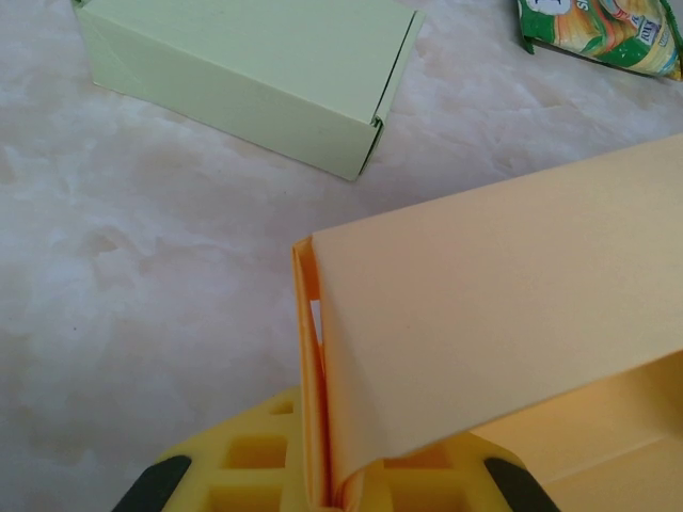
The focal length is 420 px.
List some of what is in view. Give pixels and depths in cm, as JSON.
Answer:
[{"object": "orange paper box", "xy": [502, 299], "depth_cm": 7.5}]

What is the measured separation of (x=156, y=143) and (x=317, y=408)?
0.18 metres

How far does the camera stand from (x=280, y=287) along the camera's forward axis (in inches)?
7.46

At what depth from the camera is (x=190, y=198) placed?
20.0cm

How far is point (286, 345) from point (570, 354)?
129mm

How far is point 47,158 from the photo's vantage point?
192 mm

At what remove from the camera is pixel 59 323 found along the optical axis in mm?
162

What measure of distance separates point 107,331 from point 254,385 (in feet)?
0.20

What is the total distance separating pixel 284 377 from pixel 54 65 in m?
0.20

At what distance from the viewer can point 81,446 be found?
0.477 feet

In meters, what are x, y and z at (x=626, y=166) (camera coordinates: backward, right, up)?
(-0.101, 0.071, 0.023)

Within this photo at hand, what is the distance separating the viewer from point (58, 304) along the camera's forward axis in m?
0.17

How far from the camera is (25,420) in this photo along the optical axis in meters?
0.14

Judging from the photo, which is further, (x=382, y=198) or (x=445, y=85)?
(x=445, y=85)

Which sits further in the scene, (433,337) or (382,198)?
(382,198)

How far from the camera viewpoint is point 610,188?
0.10 meters

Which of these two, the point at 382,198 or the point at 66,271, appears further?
the point at 382,198

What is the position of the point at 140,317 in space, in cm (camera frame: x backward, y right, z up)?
(-17.0, -7.9, -2.3)
